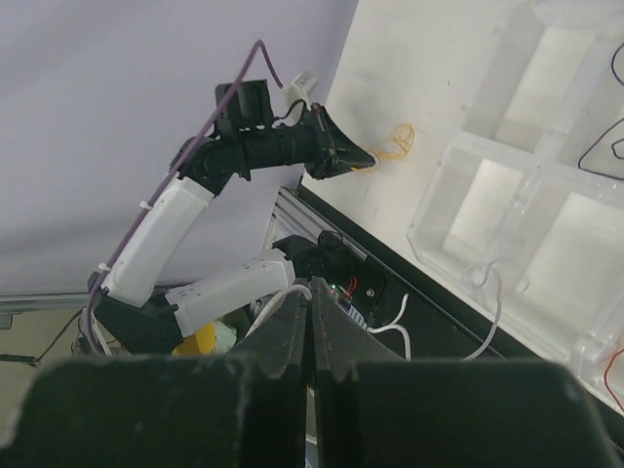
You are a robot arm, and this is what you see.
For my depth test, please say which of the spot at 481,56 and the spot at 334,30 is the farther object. spot at 334,30
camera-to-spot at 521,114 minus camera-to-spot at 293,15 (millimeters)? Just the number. -285
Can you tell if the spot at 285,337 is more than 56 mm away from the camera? yes
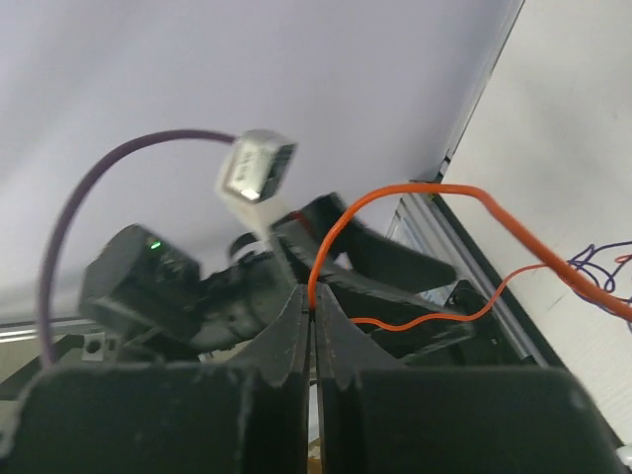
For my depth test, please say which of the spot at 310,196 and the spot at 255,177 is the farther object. spot at 310,196
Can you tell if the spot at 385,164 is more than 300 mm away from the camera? yes
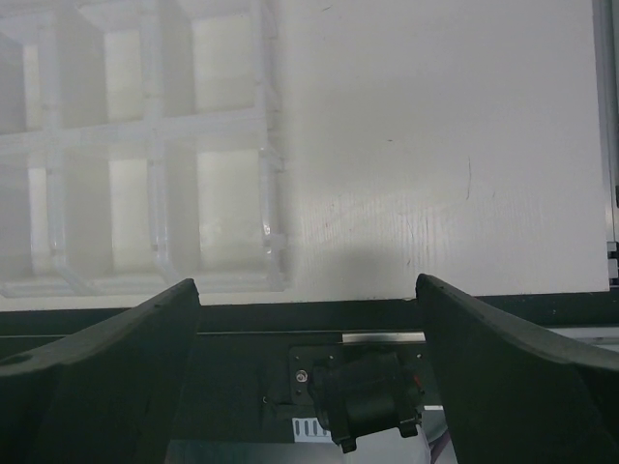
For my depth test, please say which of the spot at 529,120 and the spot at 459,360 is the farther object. spot at 529,120
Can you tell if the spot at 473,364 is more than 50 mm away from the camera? yes
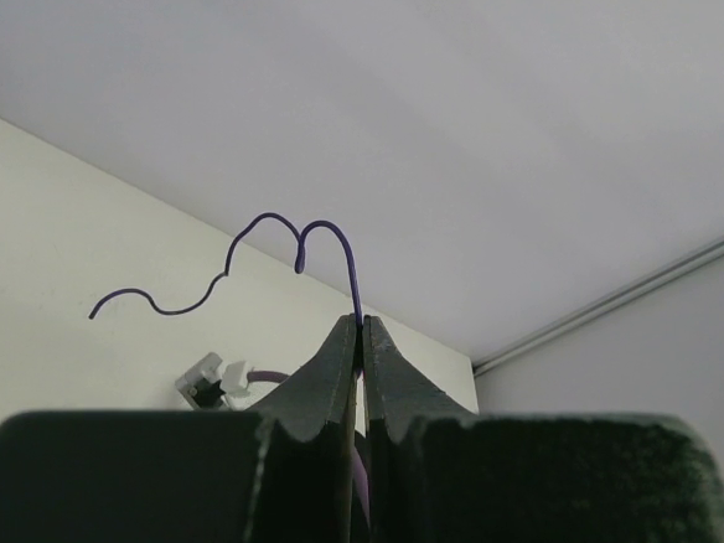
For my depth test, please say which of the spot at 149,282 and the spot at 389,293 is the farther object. spot at 389,293
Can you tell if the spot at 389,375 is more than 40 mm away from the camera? yes
